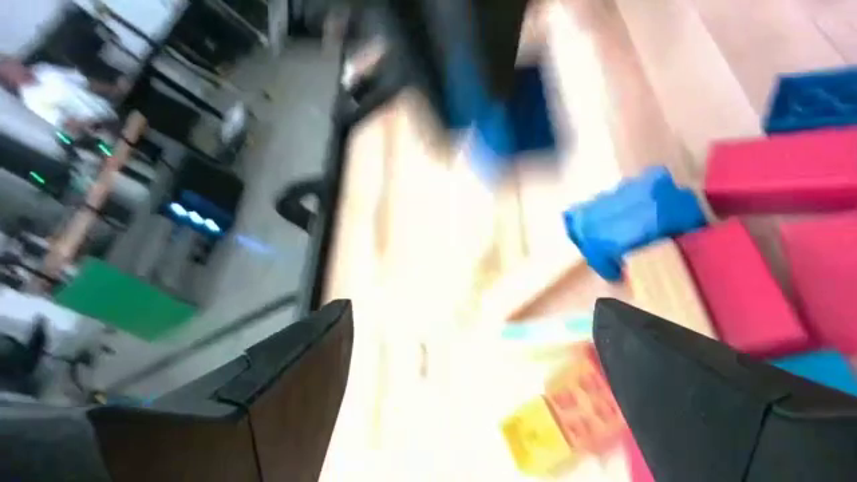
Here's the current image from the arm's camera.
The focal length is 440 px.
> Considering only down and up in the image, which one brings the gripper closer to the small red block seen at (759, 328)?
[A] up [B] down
B
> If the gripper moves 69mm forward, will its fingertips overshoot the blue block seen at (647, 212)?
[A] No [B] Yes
A
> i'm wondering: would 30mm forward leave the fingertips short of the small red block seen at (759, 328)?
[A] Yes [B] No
A
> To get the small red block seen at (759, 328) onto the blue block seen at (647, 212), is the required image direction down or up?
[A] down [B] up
B
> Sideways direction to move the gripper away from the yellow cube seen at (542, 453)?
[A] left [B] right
A
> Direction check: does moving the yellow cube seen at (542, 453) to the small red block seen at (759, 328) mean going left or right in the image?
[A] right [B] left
A
